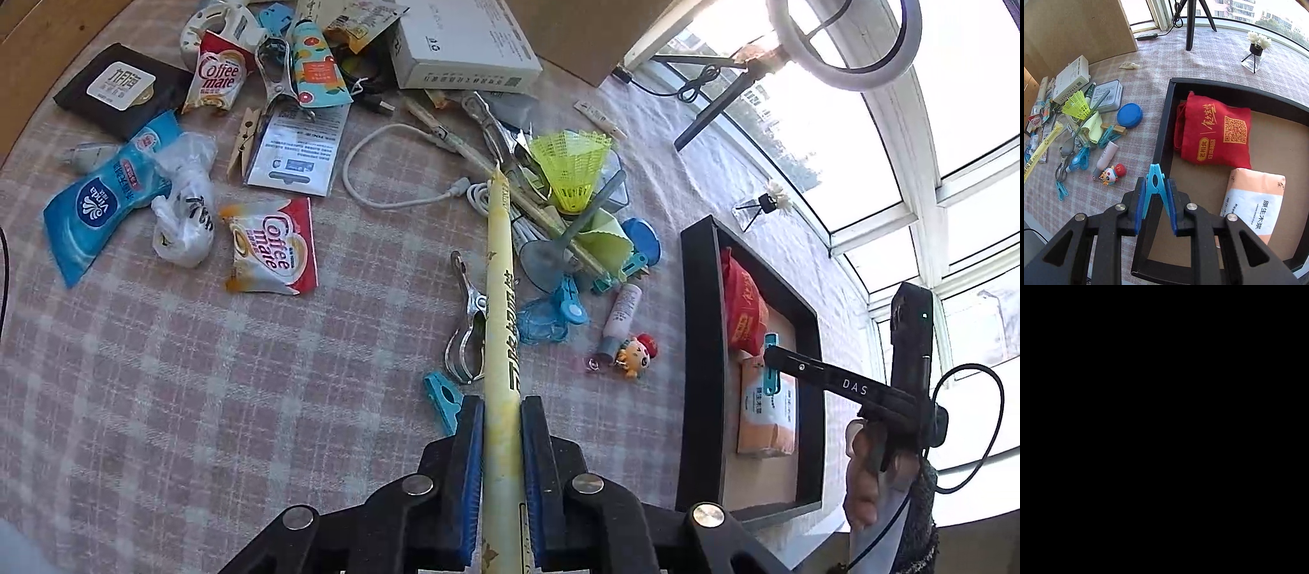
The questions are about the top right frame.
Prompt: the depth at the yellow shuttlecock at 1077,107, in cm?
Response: About 21.7 centimetres.

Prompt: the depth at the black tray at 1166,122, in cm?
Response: About 18.3 centimetres.

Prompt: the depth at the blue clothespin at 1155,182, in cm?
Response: About 11.4 centimetres.

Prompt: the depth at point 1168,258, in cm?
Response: About 16.4 centimetres.

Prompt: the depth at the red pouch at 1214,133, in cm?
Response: About 16.6 centimetres.

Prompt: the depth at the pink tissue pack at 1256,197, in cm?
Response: About 12.8 centimetres.

